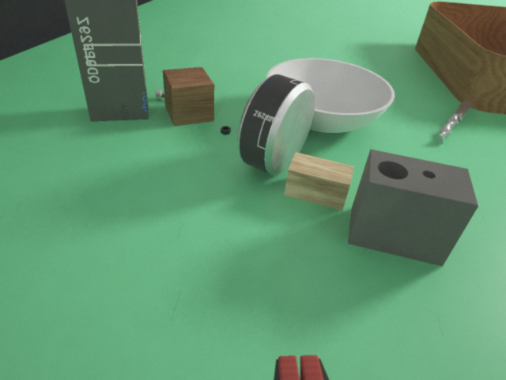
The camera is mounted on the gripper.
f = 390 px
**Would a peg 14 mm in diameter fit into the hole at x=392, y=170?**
yes

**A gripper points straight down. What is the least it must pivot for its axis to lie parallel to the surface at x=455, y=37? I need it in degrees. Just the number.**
0

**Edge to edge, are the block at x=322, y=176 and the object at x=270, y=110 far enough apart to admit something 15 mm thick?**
no

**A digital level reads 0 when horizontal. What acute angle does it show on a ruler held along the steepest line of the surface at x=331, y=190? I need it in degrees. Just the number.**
90

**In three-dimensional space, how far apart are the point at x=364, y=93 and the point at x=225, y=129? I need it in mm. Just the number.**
175

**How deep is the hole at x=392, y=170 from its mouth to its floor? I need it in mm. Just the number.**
12

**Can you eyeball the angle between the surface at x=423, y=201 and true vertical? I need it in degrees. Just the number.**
0

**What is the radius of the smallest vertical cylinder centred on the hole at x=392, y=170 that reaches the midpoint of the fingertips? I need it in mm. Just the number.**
191

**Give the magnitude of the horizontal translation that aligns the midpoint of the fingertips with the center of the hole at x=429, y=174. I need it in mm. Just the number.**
202

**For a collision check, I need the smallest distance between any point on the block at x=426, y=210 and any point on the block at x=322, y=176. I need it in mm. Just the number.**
7

